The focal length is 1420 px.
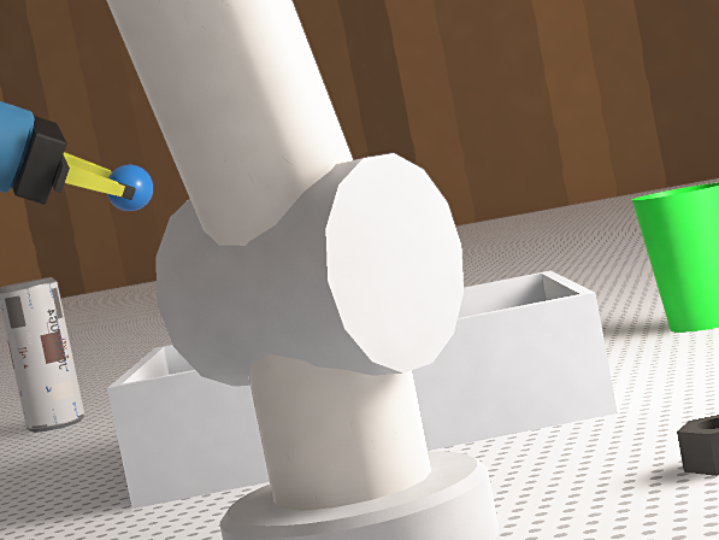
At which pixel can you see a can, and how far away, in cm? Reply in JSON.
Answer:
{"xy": [41, 354], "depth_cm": 127.5}

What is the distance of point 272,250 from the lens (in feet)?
1.927

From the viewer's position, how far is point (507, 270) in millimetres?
2003

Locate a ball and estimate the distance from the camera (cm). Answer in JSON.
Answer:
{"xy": [135, 181], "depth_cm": 120.7}

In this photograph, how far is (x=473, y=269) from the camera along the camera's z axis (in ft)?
7.015

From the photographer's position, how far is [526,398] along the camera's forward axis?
2.820ft

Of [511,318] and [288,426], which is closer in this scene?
[288,426]

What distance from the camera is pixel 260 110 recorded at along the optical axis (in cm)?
58.0

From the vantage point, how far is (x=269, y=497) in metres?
0.653

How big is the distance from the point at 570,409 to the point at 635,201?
1.038 ft

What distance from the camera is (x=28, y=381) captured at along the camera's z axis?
1278 mm

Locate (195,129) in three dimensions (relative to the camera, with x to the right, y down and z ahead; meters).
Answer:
(-0.067, -0.058, 0.584)

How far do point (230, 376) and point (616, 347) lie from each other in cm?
54.2

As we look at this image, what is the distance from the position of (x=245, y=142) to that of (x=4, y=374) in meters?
1.429

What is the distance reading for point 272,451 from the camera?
62.1 cm

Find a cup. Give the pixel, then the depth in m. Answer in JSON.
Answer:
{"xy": [691, 254], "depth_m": 1.105}

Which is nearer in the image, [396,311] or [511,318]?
[396,311]

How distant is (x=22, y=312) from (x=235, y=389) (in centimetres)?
47.2

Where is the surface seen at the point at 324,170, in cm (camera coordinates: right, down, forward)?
(-1.5, -4.2, 59.6)
